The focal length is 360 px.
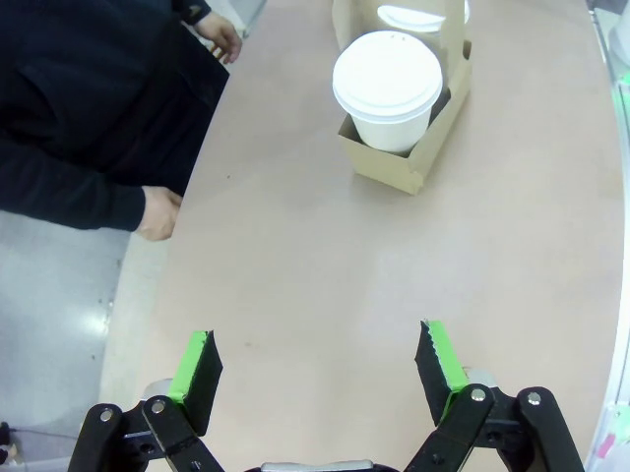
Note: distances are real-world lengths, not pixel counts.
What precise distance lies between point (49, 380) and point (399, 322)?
2.379 meters

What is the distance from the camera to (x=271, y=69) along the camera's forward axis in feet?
1.760

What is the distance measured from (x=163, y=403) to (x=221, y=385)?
0.372m

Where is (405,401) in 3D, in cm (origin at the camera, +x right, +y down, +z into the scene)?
(9.8, 17.4, 35.3)

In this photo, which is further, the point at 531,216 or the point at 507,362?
the point at 531,216

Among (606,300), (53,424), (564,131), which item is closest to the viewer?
(606,300)

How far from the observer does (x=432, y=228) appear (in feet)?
1.286

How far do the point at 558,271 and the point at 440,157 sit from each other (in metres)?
0.196

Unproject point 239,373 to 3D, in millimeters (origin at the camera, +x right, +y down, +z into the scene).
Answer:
(-94, 166, 422)

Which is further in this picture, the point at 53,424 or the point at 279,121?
the point at 53,424

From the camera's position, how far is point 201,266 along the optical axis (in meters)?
0.480

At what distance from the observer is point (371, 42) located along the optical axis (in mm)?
267

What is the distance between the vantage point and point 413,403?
0.350 m

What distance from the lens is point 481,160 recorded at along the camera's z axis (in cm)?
39.2

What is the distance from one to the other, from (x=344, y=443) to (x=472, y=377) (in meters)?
0.324

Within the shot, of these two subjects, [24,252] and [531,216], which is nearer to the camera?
[531,216]

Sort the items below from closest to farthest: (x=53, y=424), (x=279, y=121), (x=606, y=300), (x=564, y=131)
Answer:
(x=606, y=300) → (x=564, y=131) → (x=279, y=121) → (x=53, y=424)

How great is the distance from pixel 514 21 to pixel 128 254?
6.291ft

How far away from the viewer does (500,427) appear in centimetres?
8.1

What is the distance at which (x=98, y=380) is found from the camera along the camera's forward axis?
1622 millimetres

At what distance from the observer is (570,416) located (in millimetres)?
286

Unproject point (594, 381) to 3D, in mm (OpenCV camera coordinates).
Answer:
(308, 155, 286)

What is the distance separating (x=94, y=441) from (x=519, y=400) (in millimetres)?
118
